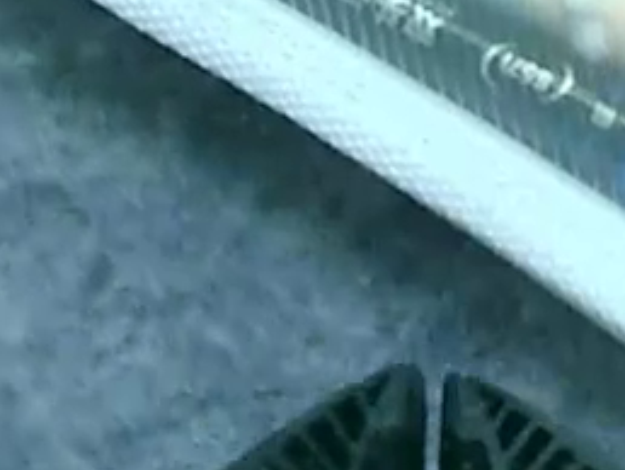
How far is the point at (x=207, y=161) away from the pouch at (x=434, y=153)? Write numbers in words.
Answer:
Three centimetres.
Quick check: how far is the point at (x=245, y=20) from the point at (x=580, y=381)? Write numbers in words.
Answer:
Six centimetres.
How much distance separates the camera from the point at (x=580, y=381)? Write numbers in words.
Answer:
Fourteen centimetres.
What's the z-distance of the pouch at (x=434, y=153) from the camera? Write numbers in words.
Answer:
Fourteen centimetres.
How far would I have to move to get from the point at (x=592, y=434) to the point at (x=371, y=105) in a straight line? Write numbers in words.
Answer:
Five centimetres.
